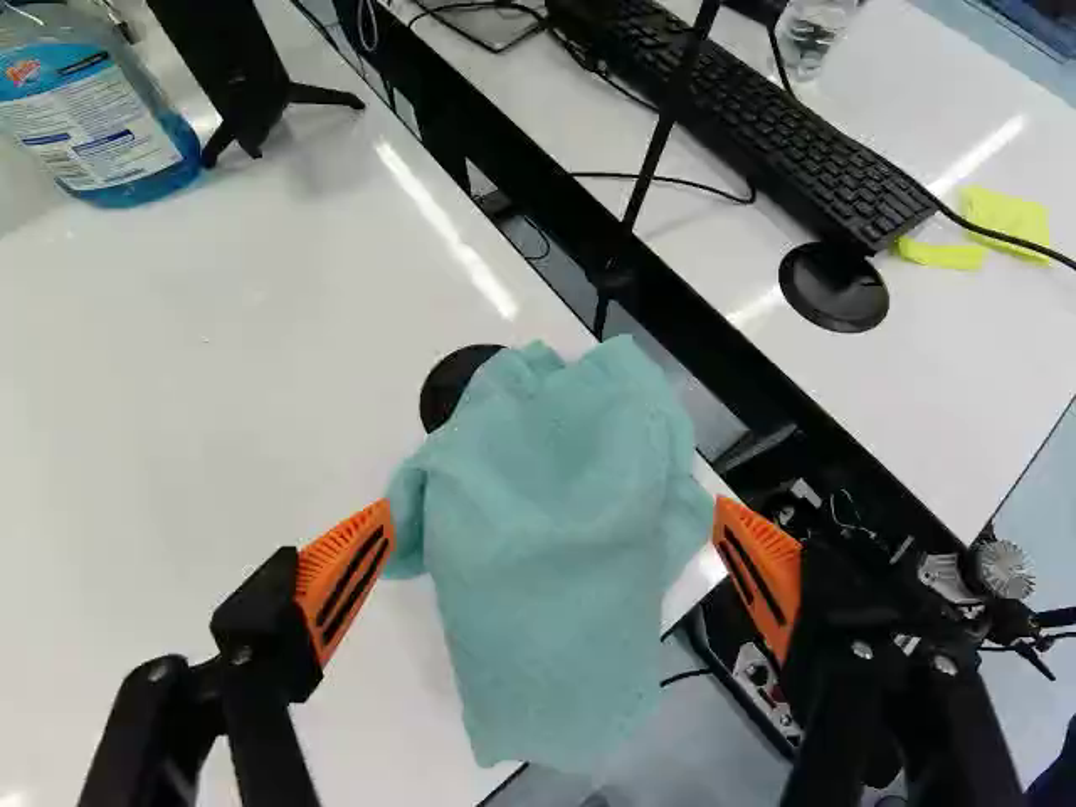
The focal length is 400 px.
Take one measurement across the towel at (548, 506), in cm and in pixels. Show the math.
Actual size ≈ 22.4 cm
Edges: (538, 764), (555, 352)
Apparent size = √((555 - 538)² + (764 - 352)²) = 412 px
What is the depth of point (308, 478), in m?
0.257
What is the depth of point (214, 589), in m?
0.230
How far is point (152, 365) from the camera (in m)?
0.280
